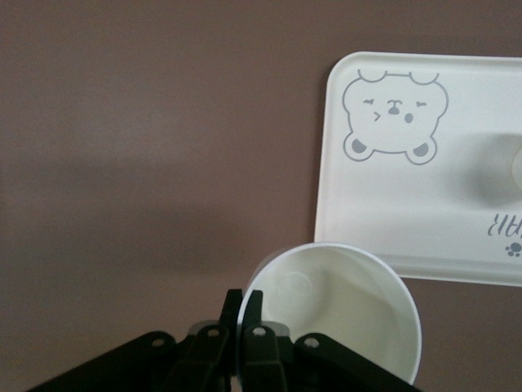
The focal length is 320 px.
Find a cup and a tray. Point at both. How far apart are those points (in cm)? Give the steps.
Cup: pixel (330, 289), depth ≈ 20.5 cm
Tray: pixel (421, 175), depth ≈ 32.2 cm
Gap in the image plane ≈ 14.4 cm
Depth gap = 32.2 − 20.5 = 11.7 cm
Straight-line distance = √(gap in the image plane² + depth gap²) = √(14.4² + 11.7²) = 18.6 cm
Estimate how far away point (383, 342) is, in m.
0.161
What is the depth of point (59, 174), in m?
0.353
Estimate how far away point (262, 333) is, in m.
0.118
